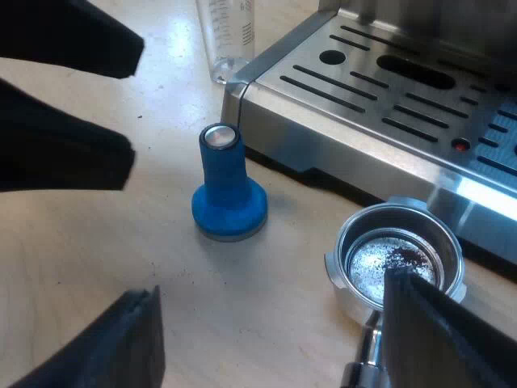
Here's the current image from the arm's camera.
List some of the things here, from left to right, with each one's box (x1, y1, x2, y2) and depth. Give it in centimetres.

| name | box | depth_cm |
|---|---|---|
| blue coffee tamper | [191, 123, 267, 242] | 31.3 |
| clear plastic measuring cup | [196, 0, 254, 84] | 39.3 |
| silver espresso machine | [222, 0, 517, 264] | 32.3 |

